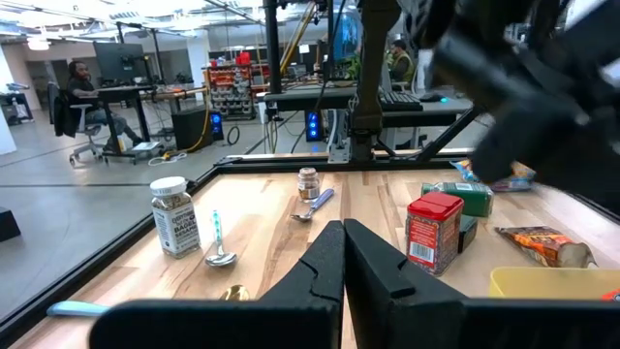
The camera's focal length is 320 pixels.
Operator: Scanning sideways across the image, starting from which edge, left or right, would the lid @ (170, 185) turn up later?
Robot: right
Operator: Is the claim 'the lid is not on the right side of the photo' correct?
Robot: yes
